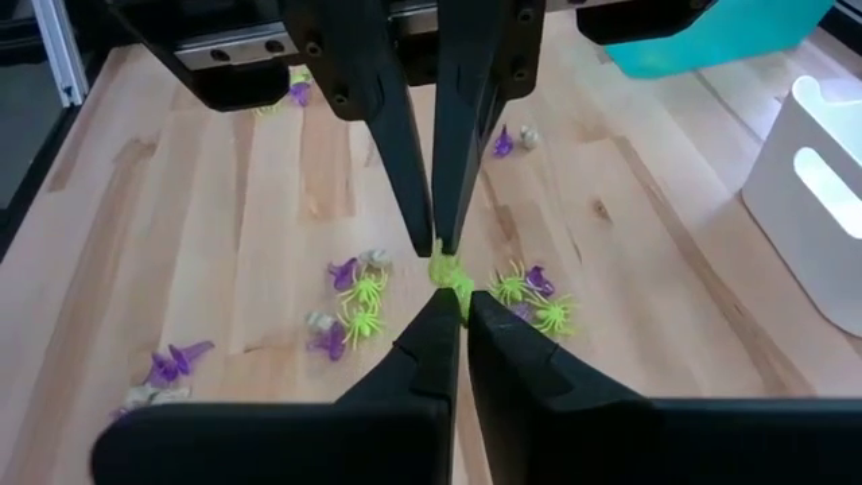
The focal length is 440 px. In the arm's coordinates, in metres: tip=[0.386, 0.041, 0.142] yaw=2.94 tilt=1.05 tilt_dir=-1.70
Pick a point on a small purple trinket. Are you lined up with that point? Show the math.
Small purple trinket: at (540, 283)
Spot straight below the gripper: (488, 455)
Offset right in the image ≈ 0.041 m
Offset up in the image ≈ 0.097 m
Image right, in the arm's axes = (cos(yaw), sin(yaw)) = (cos(2.94), sin(2.94)) = (-0.980, 0.200)
Image up, in the arm's axes = (-sin(yaw), cos(yaw)) = (-0.200, -0.980)
Move = offset right × image right + offset up × image up = 0.041 × (-0.980, 0.200) + 0.097 × (-0.200, -0.980) = (-0.060, -0.087) m
Target = tip + move = (0.386, 0.041) + (-0.060, -0.087) = (0.326, -0.046) m
Length of the move = √((-0.060)² + (-0.087)²) = 0.106 m
Lined up (within 0.02 m)? 0.106 ≥ 0.02, so no
